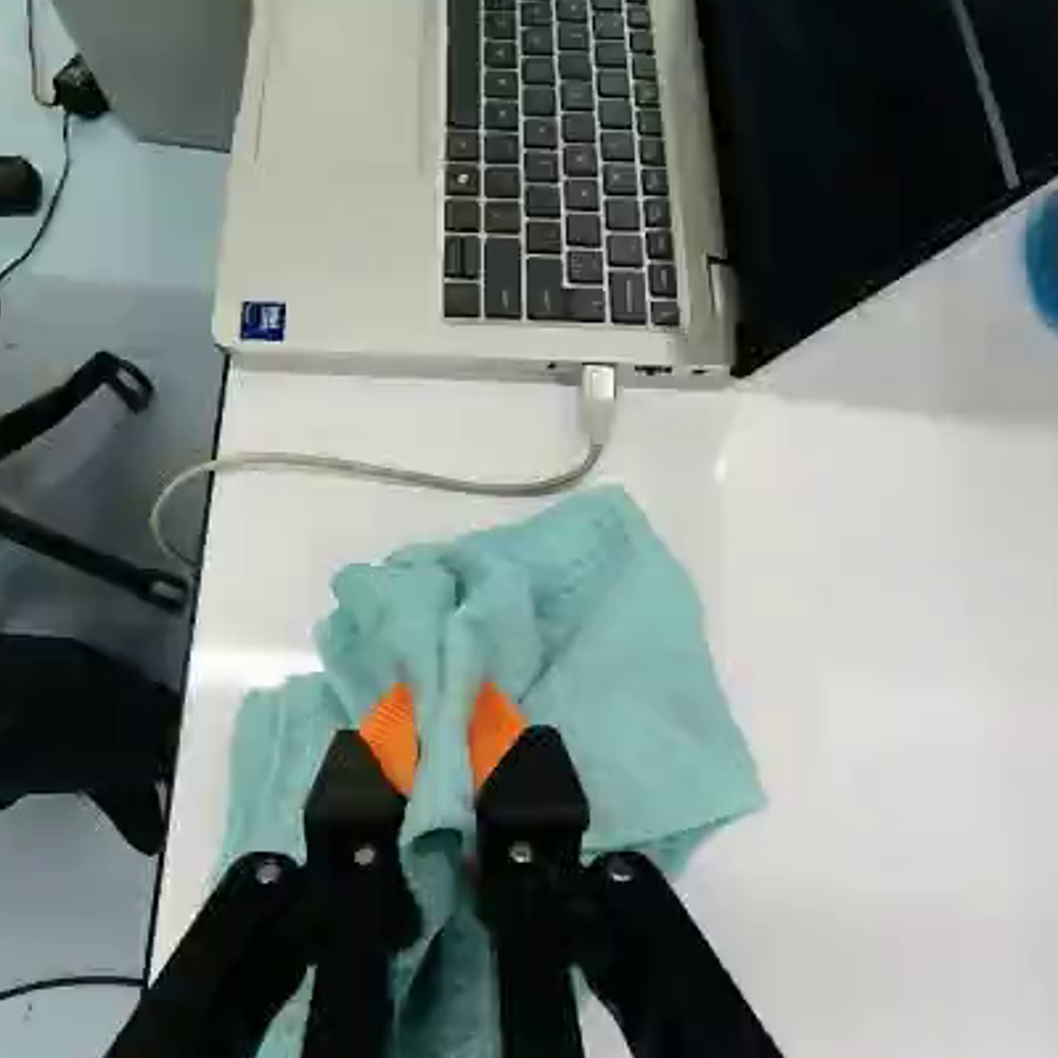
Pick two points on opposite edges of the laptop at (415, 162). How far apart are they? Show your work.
True span ≈ 22.1 cm
Edges: (231, 162), (712, 162)
Span in pixels = 712 - 231 = 481 px
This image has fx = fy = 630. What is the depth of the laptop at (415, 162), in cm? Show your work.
Depth = focal length * true span / span in pixels = 630 * 22.1 / 481 = 28.9 cm
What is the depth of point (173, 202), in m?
1.206
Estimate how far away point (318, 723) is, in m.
0.192
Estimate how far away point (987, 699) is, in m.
0.253
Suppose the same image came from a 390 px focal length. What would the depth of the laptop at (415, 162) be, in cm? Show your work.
Depth = focal length * true span / span in pixels = 390 * 22.1 / 481 = 17.9 cm
